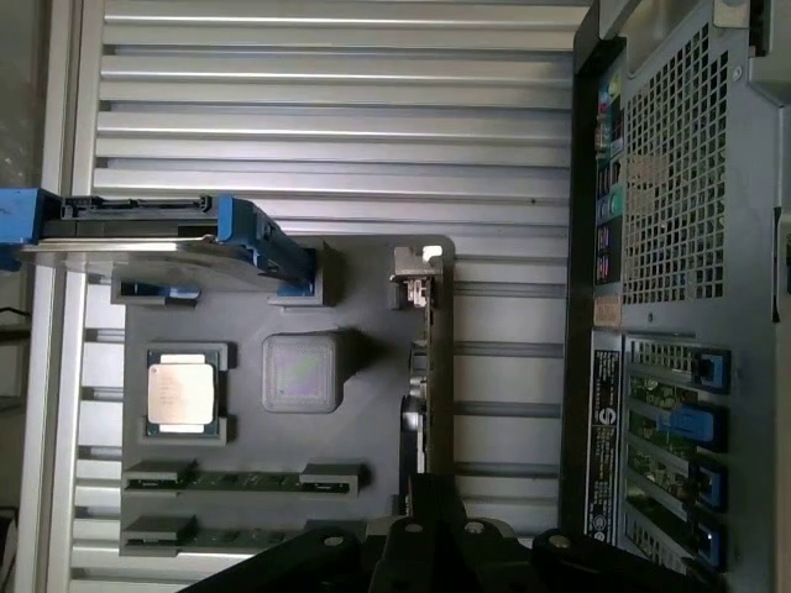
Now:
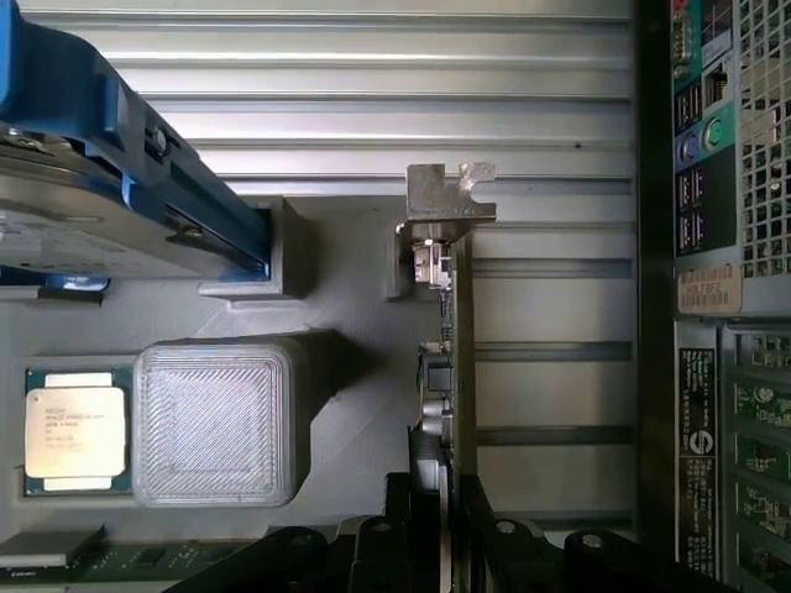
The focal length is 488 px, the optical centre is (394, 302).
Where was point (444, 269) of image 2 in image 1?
[422, 295]
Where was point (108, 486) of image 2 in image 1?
[201, 430]
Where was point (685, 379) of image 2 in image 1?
[598, 372]
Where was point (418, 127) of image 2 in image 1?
[417, 186]
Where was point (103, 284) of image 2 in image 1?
[196, 294]
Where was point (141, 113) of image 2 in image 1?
[264, 223]
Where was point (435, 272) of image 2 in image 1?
[417, 297]
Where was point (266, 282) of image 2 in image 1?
[311, 296]
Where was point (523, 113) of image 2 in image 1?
[494, 177]
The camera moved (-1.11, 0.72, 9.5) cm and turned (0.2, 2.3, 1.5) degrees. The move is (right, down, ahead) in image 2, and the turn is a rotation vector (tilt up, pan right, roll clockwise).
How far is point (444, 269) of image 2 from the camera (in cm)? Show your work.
Match in image 1: (422, 295)
Lens distortion: small
Corrected for the turn = (422, 295) rotated by (-0.2, -2.3, -1.5) degrees = (402, 296)
Disparity in x = 402 − 444 = -42 px
Pixels from centre = 402 − 394 = 8 px
Depth = (focal length × move right − pixels from centre × move ahead) ÷ disparity = (488 × (-1.11) − 8 × 9.5) ÷ (-42) = (-541.68 − 76) ÷ (-42) = -617.68 ÷ (-42) = 14.7 cm
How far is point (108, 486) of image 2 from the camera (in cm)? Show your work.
Match in image 1: (201, 430)
Lens distortion: small
Corrected for the turn = (201, 430) rotated by (-0.2, -2.3, -1.5) degrees = (181, 439)
Disparity in x = 181 − 108 = 73 px
Pixels from centre = 181 − 394 = -213 px
Depth = (focal length × move right − pixels from centre × move ahead) ÷ disparity = (488 × (-1.11) − (-213) × 9.5) ÷ 73 = (-541.68 − (-2023.5)) ÷ 73 = 1481.82 ÷ 73 = 20.3 cm
